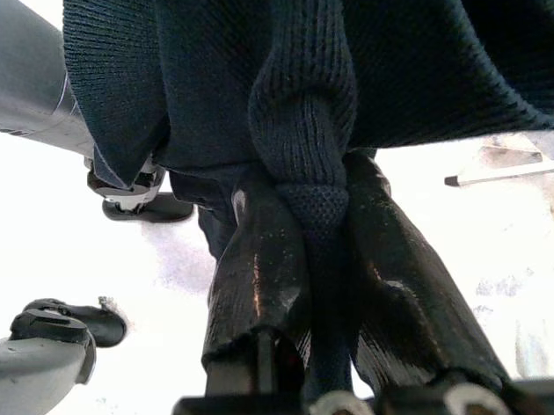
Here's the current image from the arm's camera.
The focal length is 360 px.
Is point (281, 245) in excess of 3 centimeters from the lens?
yes
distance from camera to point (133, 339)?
It's 67.4 centimeters away.
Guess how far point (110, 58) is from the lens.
Approximately 9.9 centimeters.
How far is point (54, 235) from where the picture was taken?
Estimated at 70.3 centimeters.
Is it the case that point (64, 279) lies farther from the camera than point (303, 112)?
yes
